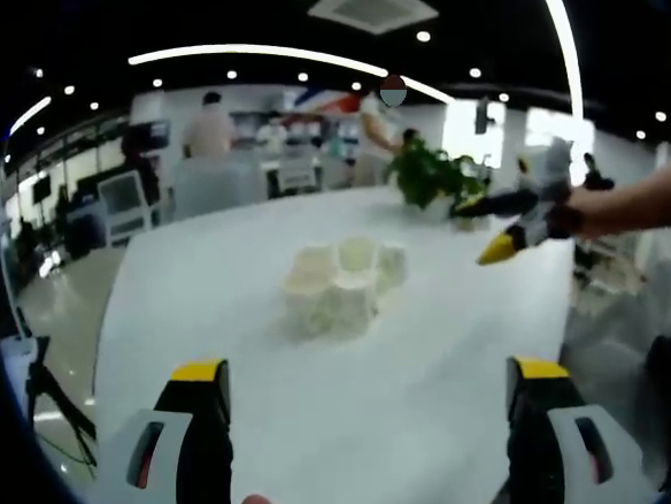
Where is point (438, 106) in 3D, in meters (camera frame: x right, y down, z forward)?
(2.361, -3.535, 4.760)

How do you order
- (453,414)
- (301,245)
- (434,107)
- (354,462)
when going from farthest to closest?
(434,107)
(301,245)
(453,414)
(354,462)

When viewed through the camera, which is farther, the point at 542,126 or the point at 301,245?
the point at 542,126

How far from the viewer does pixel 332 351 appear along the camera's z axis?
1.090 feet

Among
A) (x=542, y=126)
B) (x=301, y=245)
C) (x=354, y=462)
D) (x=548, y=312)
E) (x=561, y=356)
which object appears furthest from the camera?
(x=542, y=126)

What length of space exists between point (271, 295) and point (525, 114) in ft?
18.030

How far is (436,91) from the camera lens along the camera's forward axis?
4.230 m

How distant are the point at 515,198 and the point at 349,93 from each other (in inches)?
241.67

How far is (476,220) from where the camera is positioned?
79.6 cm

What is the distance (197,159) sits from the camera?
919 millimetres

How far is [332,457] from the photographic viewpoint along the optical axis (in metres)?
0.188

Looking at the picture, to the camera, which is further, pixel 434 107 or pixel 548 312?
pixel 434 107

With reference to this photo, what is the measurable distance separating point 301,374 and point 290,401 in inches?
1.76

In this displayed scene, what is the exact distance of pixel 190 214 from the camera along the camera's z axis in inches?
37.47

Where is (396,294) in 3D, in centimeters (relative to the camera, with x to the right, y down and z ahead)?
(11.9, 8.2, 46.2)

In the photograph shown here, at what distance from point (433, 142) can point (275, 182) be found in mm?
4238

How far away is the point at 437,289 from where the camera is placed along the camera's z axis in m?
0.473

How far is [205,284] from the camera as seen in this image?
48.6 centimetres

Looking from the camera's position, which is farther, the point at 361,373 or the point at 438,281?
the point at 438,281

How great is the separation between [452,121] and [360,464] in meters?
6.068

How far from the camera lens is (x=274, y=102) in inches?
172.80

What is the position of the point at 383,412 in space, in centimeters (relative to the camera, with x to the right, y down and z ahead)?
(5.1, 18.7, 23.8)

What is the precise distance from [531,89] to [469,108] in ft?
5.751
